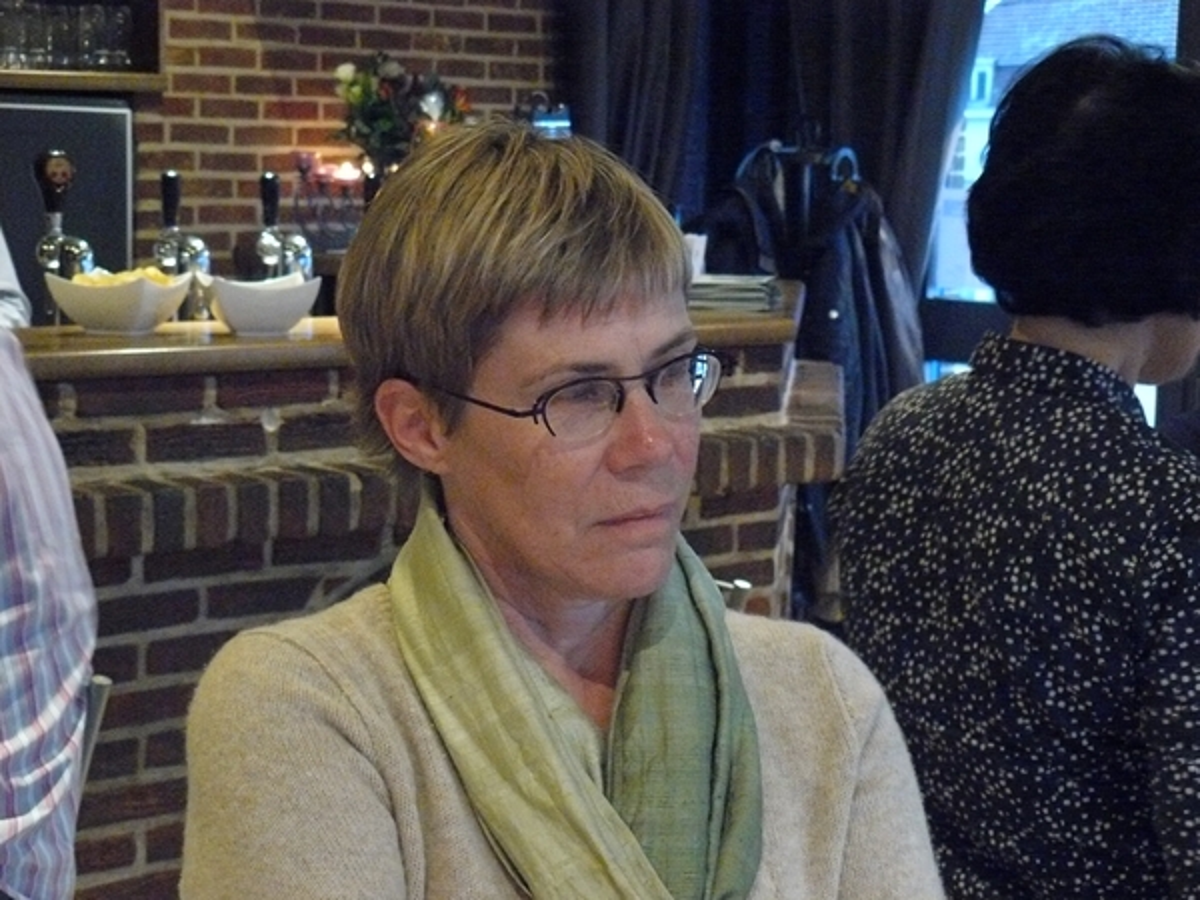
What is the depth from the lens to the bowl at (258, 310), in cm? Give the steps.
Edges: (209, 287), (321, 284)
Physical span parallel to the image plane ≈ 17.1 cm
Span in pixels = √((321 − 209)² + (287 − 284)²) = 112 px
Focal length ≈ 2320 px
Distance from the camera = focal length × physical span / span in pixels = 2320 × 17.1 / 112 = 354.2 cm
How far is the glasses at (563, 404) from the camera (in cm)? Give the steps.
Edges: (438, 392), (714, 354)
Physical span parallel to the image plane ≈ 15.2 cm
Span in pixels = √((714 − 438)² + (392 − 354)²) = 279 px
Distance from the camera = focal length × physical span / span in pixels = 2320 × 15.2 / 279 = 126.4 cm
